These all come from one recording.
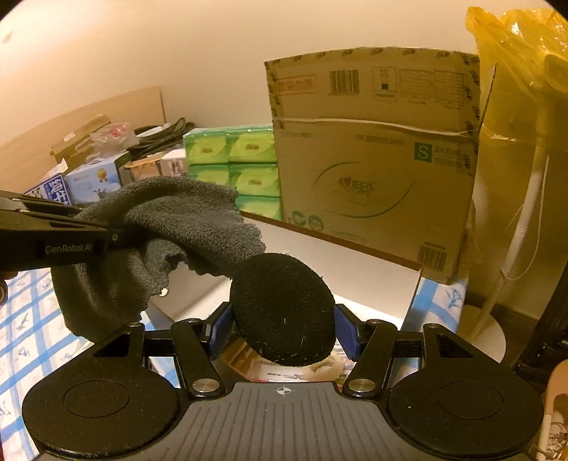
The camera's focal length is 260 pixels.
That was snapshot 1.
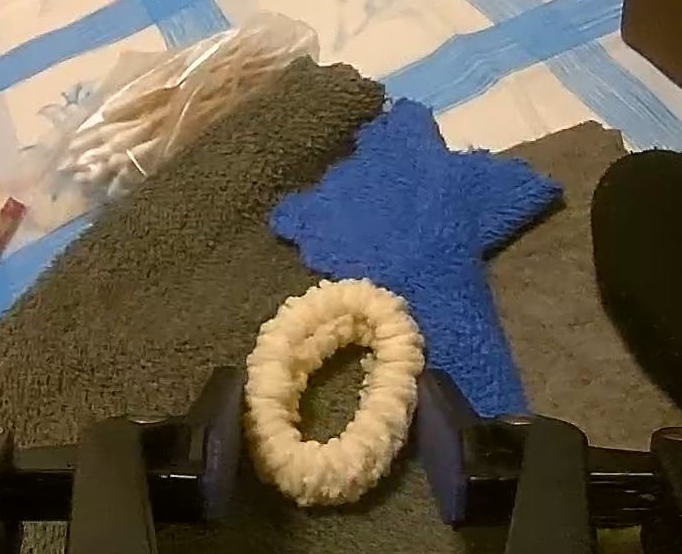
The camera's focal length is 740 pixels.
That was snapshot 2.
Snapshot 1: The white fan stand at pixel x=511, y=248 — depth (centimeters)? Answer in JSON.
{"estimate_cm": 55.7}
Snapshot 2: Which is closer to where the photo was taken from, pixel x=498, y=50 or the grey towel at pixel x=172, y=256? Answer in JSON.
{"estimate": "grey towel at pixel x=172, y=256"}
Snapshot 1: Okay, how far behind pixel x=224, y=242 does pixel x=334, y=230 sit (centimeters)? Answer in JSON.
{"estimate_cm": 34.8}
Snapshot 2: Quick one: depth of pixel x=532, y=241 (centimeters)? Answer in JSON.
{"estimate_cm": 19.4}
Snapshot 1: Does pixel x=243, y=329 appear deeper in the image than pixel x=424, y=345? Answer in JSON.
{"estimate": true}
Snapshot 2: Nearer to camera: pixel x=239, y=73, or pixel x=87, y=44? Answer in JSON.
{"estimate": "pixel x=239, y=73"}
